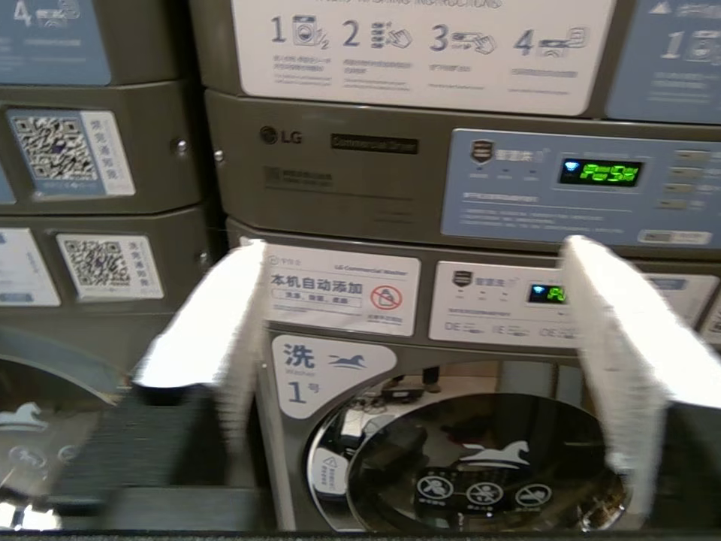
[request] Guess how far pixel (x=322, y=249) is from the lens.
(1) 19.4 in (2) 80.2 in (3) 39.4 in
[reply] 1
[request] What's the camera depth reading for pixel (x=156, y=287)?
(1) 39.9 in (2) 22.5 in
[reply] 2
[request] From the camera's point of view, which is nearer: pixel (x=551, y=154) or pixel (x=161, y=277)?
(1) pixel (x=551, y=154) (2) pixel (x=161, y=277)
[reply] 1
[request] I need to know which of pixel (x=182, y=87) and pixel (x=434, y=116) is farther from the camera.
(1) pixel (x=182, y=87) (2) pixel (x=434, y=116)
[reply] 1
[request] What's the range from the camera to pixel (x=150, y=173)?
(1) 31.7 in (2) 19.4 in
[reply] 2
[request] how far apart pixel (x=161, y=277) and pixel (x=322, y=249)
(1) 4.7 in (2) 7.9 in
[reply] 2
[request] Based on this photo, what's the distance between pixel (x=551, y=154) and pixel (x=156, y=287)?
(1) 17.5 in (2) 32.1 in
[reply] 1
